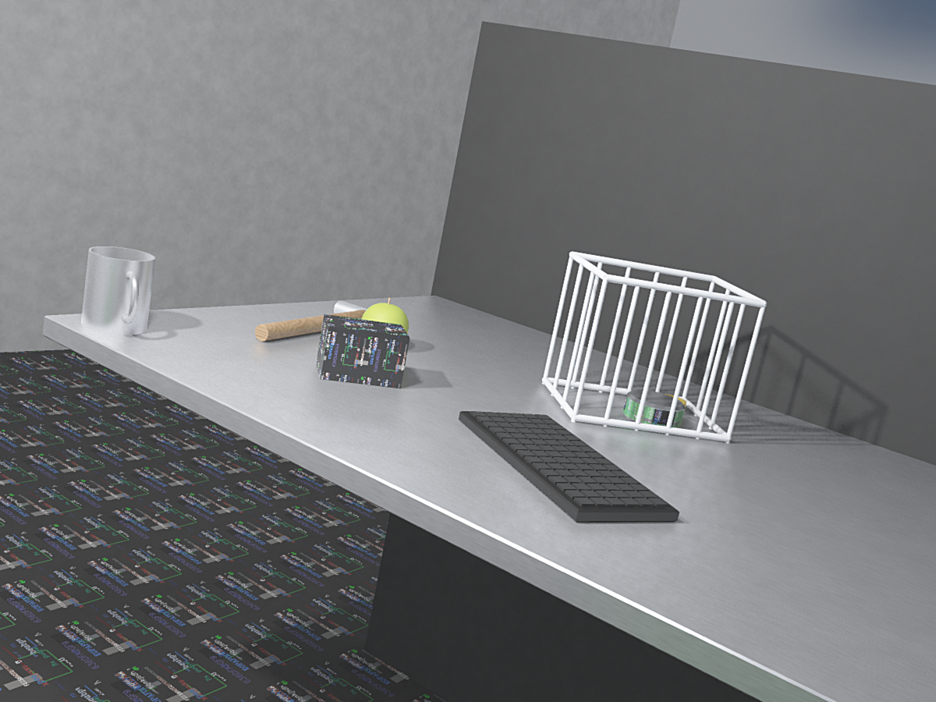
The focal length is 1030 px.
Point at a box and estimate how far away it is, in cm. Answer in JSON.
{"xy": [362, 351], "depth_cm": 137.6}
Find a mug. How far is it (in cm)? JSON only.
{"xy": [118, 290], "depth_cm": 137.7}
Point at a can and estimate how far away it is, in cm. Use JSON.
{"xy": [653, 408], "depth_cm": 144.4}
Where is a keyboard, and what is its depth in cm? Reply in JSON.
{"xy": [567, 469], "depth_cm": 116.2}
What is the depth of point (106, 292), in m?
1.38
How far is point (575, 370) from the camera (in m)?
1.58
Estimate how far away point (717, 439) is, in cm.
144.8
